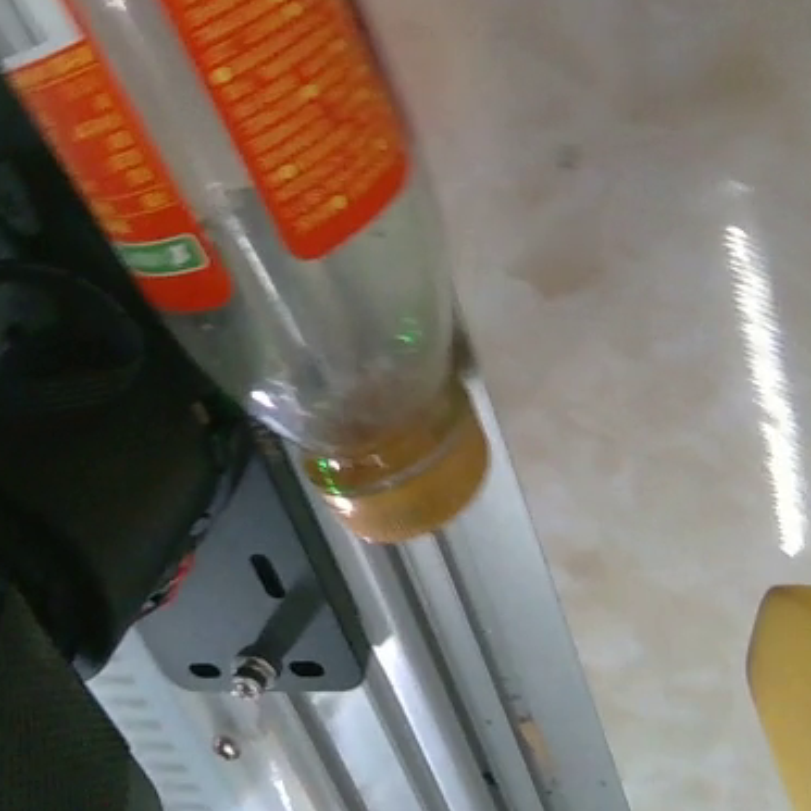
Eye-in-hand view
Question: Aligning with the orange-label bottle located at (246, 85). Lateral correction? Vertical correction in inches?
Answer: left 0.6; up 1.7

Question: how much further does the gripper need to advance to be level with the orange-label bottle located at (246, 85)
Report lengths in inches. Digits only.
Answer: 2.7

